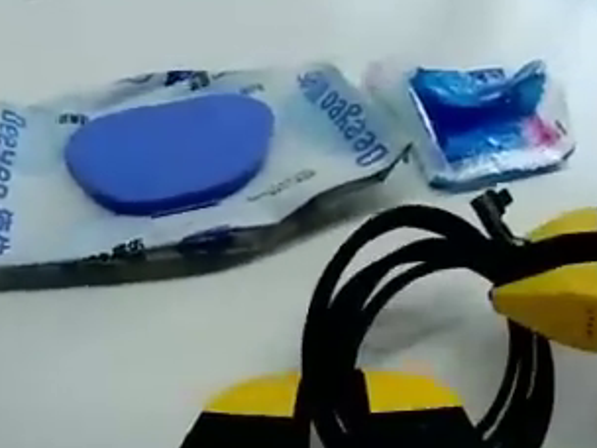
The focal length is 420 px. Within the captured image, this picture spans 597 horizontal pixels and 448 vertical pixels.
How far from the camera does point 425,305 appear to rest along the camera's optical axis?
0.17 metres

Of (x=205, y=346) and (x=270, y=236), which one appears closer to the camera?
(x=205, y=346)

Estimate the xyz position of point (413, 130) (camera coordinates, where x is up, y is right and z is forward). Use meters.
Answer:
(0.048, 0.060, 0.206)

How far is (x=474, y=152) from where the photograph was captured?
0.752ft

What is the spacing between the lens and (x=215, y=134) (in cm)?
20.1

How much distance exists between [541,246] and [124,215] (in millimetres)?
174

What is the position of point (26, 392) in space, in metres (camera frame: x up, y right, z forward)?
(-0.067, -0.106, 0.127)

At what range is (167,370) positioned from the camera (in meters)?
0.14

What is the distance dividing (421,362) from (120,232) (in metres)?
0.14

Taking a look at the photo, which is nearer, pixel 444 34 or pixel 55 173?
pixel 55 173

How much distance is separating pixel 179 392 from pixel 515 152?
233mm

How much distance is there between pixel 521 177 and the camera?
0.24 m

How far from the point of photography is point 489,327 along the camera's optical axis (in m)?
0.17

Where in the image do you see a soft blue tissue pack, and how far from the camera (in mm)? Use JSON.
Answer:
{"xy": [491, 120], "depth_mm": 246}

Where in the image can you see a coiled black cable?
(425,342)

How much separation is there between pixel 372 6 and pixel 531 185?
9.34 inches

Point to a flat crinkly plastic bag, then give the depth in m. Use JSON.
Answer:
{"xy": [169, 175], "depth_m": 0.182}

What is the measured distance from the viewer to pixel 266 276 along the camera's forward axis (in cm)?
17.4

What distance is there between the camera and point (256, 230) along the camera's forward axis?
171 millimetres

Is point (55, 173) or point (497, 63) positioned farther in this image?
point (497, 63)
